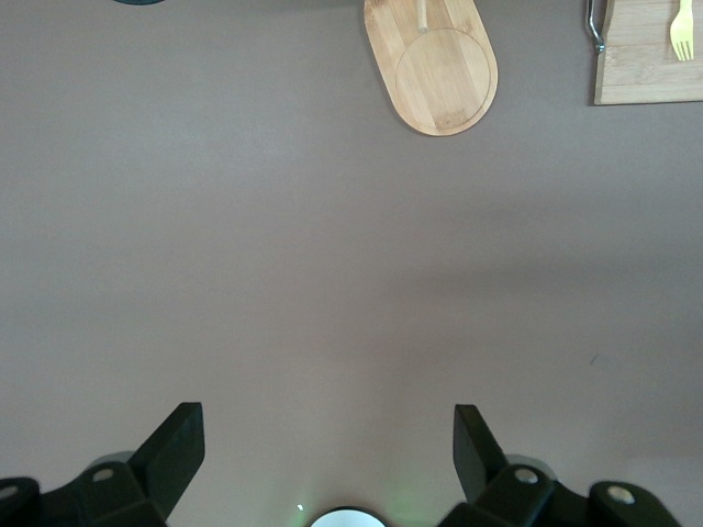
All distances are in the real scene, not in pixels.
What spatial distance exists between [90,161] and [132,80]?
12.5 centimetres

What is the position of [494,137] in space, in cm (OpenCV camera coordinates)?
(18.5, -17.3, 56.1)

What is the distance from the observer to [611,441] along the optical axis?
2.173 feet

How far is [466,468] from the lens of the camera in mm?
135

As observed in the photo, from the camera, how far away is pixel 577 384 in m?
0.641

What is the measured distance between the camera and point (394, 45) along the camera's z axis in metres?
0.527

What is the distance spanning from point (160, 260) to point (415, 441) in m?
0.474

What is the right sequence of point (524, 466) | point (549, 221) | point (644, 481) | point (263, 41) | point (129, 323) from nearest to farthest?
point (524, 466) < point (263, 41) < point (549, 221) < point (129, 323) < point (644, 481)

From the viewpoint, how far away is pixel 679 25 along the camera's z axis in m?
0.507

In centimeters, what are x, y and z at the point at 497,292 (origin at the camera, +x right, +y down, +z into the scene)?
(20.4, 3.5, 61.0)

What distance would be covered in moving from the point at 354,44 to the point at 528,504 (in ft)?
1.831

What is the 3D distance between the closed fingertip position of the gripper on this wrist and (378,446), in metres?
0.556

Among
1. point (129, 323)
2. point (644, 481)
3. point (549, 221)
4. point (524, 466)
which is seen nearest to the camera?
point (524, 466)

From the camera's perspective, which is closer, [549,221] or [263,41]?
[263,41]

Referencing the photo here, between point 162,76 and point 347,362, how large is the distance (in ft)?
1.539

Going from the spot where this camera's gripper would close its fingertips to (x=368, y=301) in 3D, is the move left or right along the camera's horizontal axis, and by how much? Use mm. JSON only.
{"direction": "right", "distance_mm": 30}

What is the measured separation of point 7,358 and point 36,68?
0.429 meters

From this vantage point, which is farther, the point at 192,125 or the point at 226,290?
the point at 226,290

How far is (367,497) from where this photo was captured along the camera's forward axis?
69.6cm

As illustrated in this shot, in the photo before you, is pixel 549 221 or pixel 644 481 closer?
pixel 549 221

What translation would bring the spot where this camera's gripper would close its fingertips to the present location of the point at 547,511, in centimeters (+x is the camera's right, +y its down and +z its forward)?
(5.4, -0.7, -6.8)

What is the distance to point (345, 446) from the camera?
2.210 ft

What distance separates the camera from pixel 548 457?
26.42 inches

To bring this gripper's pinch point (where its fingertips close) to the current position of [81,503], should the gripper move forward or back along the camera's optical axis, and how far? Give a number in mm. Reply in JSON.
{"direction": "back", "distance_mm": 69}

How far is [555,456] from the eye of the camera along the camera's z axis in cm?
67.0

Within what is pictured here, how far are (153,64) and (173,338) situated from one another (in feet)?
1.251

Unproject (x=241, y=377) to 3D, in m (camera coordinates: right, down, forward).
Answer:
(-0.174, 0.166, 0.649)
